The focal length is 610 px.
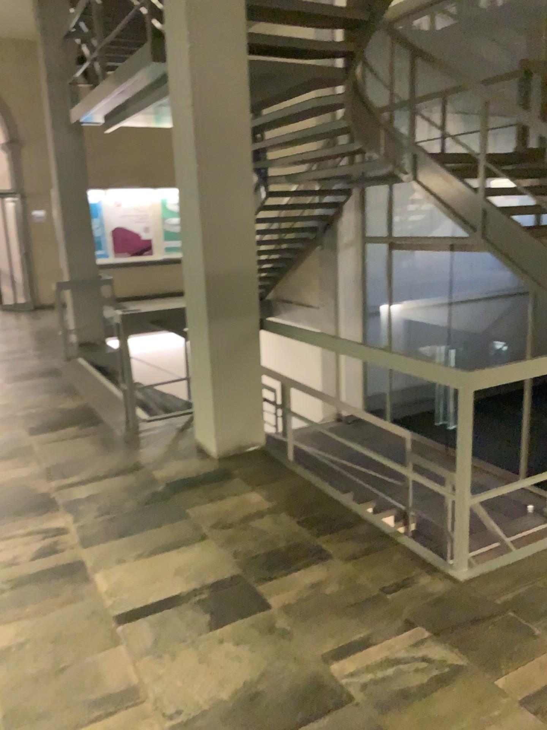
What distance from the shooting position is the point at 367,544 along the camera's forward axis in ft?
9.48

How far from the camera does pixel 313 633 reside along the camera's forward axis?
2.29 m

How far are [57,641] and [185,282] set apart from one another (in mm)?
2345

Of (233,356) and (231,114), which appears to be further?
(233,356)

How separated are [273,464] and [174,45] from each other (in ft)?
8.60

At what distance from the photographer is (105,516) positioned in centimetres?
328

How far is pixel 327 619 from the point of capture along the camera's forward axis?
7.75ft

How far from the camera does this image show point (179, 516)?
3256mm

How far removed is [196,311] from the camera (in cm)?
399

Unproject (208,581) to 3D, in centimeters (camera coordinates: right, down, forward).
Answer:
(-28, 97, 264)

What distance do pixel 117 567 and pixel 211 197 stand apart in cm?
218

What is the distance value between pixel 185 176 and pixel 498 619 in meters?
2.91

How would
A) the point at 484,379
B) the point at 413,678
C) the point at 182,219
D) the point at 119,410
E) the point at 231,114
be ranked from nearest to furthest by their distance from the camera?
1. the point at 413,678
2. the point at 484,379
3. the point at 231,114
4. the point at 182,219
5. the point at 119,410

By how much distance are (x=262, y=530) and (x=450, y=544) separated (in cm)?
93

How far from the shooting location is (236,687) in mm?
2039

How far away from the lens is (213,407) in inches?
157

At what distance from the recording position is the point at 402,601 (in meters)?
2.45

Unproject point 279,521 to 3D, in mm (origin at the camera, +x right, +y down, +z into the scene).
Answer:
(36, 850, 3148)

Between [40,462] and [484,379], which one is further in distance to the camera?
[40,462]

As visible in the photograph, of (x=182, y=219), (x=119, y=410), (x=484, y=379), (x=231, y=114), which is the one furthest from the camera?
(x=119, y=410)

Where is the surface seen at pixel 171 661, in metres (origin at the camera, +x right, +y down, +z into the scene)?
(-0.36, 1.08, 2.17)

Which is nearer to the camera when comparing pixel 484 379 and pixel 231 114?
pixel 484 379

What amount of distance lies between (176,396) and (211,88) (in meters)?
2.30
